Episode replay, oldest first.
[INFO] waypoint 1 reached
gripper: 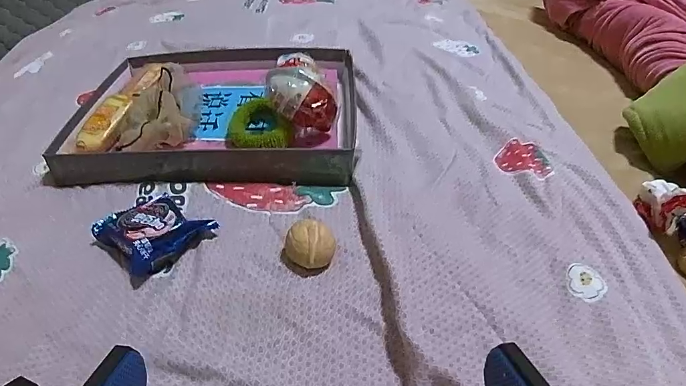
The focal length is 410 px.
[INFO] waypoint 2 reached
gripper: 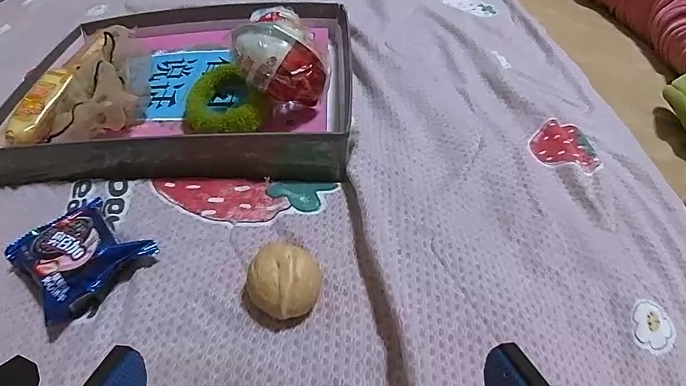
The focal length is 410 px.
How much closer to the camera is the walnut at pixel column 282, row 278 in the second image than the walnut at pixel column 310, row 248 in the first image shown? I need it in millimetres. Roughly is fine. 86 mm
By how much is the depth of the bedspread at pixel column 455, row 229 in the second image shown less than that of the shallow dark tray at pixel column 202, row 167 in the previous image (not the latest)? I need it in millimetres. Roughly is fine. 125 mm
